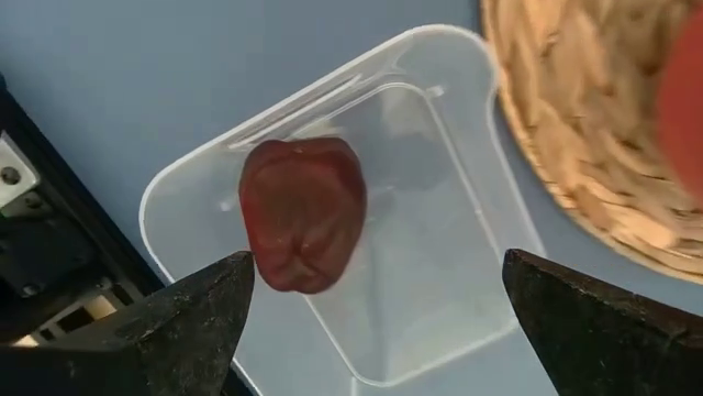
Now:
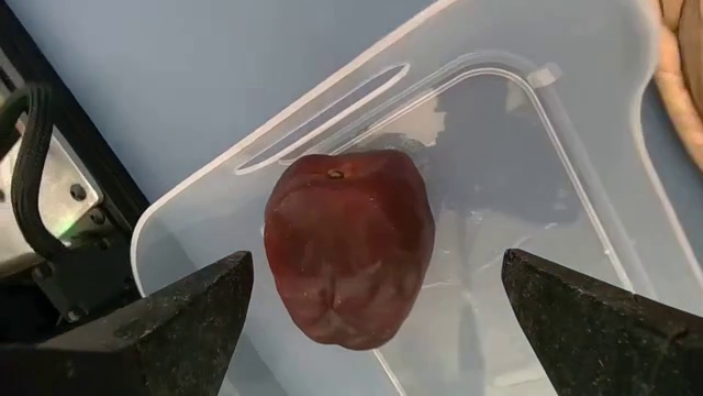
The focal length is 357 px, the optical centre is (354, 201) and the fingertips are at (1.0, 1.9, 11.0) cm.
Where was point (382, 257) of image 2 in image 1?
[339, 210]
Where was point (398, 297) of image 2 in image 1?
[348, 243]
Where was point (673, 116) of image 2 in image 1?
[509, 120]
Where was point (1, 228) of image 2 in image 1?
out of view
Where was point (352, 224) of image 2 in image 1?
[315, 187]
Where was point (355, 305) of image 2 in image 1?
[318, 248]
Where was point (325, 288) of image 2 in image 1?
[295, 235]
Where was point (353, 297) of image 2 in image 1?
[317, 242]
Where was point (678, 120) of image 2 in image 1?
[511, 123]
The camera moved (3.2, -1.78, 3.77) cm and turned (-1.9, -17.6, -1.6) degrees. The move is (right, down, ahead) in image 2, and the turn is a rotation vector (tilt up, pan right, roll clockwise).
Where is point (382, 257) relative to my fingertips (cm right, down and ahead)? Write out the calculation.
Match in image 1: (339, 210)
Lens distortion: small
With the camera's turn undone = (339, 210) rotated by (1.9, 17.6, 1.6) degrees = (451, 199)
Disparity in x = 451 - 382 = 69 px
Pixels from centre = 451 - 354 = 97 px
Depth = (focal length * move right - pixels from centre * move ahead) / disparity = (357 * 3.2 - 97 * 3.77) / 69 = (1142.4 - 365.69) / 69 = 776.71 / 69 = 11.3 cm
Right of the camera = (x - centre x) * depth / focal length = (382 - 354) * 11.3 / 357 = 0.9 cm
Down from the camera = (y - centre y) * depth / focal length = (257 - 201) * 11.3 / 357 = 1.8 cm
Offset = (right, down, depth) - fingertips = (0.9, 1.8, 11.3) - (1.0, 1.9, 11.0) = (-0.1, -0.1, 0.3) cm
Is that point where the fingertips would close? yes
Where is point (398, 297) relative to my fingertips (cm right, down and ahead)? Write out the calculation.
Match in image 1: (348, 243)
Lens distortion: small
With the camera's turn undone = (348, 243) rotated by (1.9, 17.6, 1.6) degrees = (459, 234)
Disparity in y = 234 - 297 = -63 px
Pixels from centre = 234 - 201 = 33 px
Depth = (focal length * move down - pixels from centre * move ahead) / disparity = (357 * (-1.78) - 33 * 3.77) / (-63) = (-635.46 - 124.41) / (-63) = -759.87 / (-63) = 12.1 cm
Right of the camera = (x - centre x) * depth / focal length = (398 - 354) * 12.1 / 357 = 1.5 cm
Down from the camera = (y - centre y) * depth / focal length = (297 - 201) * 12.1 / 357 = 3.3 cm
Offset = (right, down, depth) - fingertips = (1.5, 3.3, 12.1) - (1.0, 1.9, 11.0) = (0.5, 1.4, 1.1) cm
Is that point where the fingertips would close? maybe
